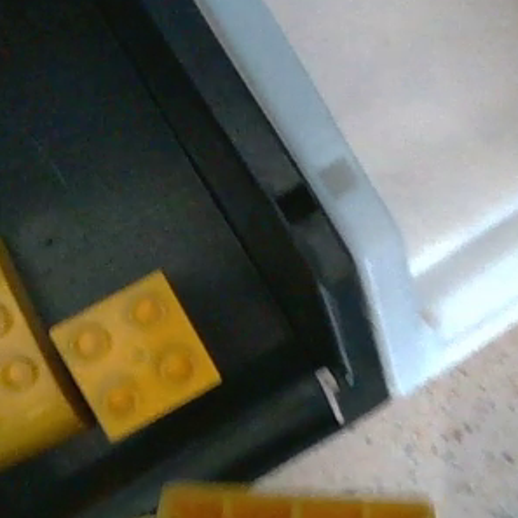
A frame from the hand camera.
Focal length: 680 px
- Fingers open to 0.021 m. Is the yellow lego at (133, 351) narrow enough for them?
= nope
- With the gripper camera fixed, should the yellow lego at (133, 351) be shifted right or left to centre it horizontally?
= right
